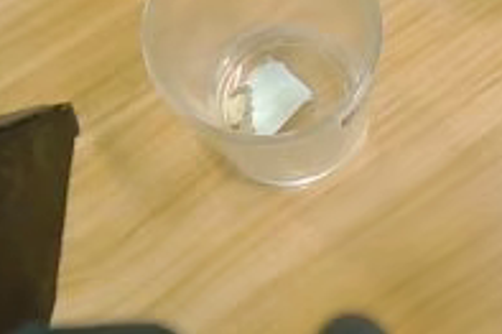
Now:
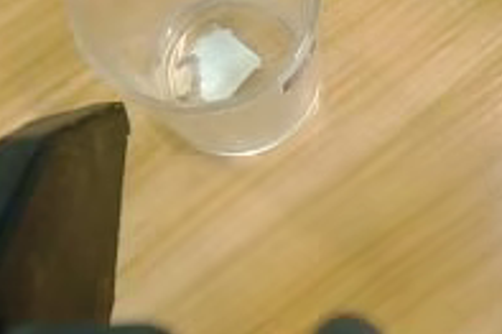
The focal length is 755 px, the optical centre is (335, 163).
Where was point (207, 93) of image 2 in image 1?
[258, 122]
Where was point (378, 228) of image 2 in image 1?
[420, 261]
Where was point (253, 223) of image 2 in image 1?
[298, 251]
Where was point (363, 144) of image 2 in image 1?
[408, 178]
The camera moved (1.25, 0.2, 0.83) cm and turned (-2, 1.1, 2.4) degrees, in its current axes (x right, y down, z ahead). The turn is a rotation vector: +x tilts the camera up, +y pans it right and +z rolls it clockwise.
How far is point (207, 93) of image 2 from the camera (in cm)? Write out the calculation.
Match in image 1: (258, 122)
Lens distortion: small
With the camera's turn undone = (258, 122) rotated by (2, -1.1, -2.4) degrees = (241, 99)
Parallax in x = 241 - 207 = 34 px
Pixels from centre = 241 - 335 = -94 px
Depth = (focal length * move right - pixels from centre * move ahead) / parallax = (755 * 1.25 - (-94) * 0.83) / 34 = (943.75 - (-78.02)) / 34 = 1021.77 / 34 = 30.1 cm
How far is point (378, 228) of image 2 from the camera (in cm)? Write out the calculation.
Match in image 1: (420, 261)
Lens distortion: small
With the camera's turn undone = (420, 261) rotated by (2, -1.1, -2.4) degrees = (409, 231)
Parallax in x = 409 - 378 = 31 px
Pixels from centre = 409 - 335 = 74 px
Depth = (focal length * move right - pixels from centre * move ahead) / parallax = (755 * 1.25 - 74 * 0.83) / 31 = (943.75 - 61.42) / 31 = 882.33 / 31 = 28.5 cm
